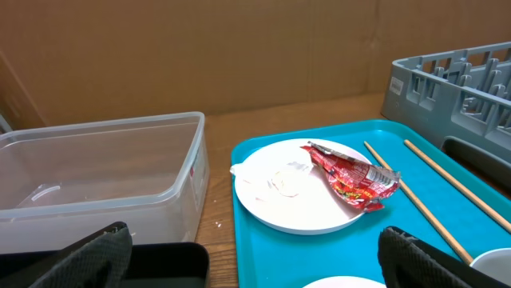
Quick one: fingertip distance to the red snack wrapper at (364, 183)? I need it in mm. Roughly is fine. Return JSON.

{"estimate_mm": 250}

